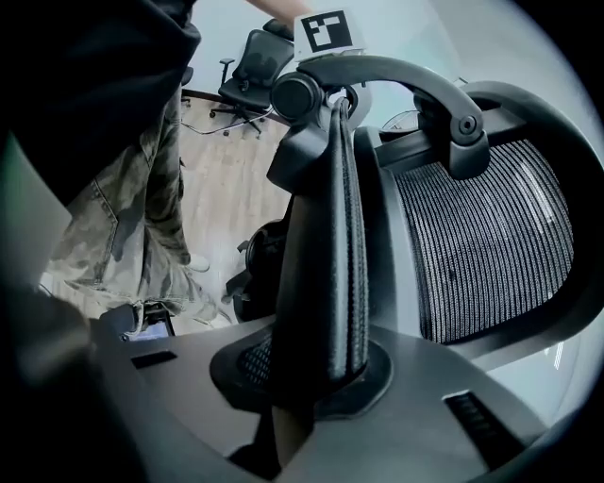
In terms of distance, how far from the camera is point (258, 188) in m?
1.198

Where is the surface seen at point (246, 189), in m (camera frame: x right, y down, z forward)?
(-0.483, -0.454, 1.136)

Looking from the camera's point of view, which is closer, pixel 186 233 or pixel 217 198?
pixel 186 233

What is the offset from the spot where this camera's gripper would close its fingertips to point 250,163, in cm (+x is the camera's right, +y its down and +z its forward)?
(-49.8, -80.9, 112.1)

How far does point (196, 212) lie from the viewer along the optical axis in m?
0.871

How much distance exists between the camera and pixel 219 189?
1.004 meters

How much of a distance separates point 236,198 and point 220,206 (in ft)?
0.482

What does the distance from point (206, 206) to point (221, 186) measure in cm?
21.8

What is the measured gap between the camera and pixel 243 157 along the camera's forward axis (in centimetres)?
120.8

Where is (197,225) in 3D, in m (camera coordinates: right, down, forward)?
(-0.732, -0.111, 0.856)

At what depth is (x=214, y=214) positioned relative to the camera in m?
0.939

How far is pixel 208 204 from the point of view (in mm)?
931

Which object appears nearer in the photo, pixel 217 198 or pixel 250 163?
pixel 217 198

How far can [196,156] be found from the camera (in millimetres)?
957

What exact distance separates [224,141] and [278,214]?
0.948 metres

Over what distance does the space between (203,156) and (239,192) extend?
503mm

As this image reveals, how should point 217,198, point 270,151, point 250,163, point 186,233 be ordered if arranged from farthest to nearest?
point 270,151, point 250,163, point 217,198, point 186,233

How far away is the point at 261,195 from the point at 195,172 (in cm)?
59.7

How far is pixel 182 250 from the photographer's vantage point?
0.584 metres

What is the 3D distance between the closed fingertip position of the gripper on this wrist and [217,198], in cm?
115.7

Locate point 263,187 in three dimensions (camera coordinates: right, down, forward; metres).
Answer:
(-0.359, -0.501, 1.232)

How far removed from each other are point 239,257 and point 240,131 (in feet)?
4.565

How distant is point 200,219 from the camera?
34.49 inches

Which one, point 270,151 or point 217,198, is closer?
point 217,198

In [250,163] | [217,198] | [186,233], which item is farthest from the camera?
[250,163]
